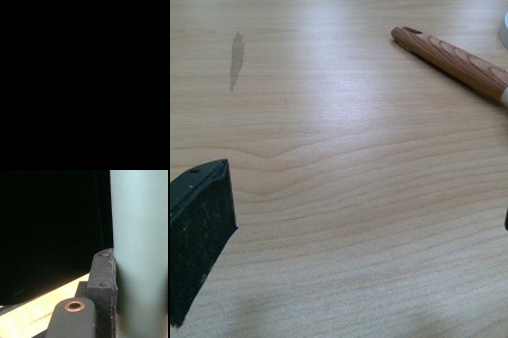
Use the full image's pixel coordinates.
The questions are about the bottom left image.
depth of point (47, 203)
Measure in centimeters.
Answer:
~123.9 cm
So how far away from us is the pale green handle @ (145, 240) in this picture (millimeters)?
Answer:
~82 mm
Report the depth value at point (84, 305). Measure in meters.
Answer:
~0.071 m
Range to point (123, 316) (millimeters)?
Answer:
~94 mm
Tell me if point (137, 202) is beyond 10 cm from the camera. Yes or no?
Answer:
No
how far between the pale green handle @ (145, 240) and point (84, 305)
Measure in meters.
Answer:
~0.031 m
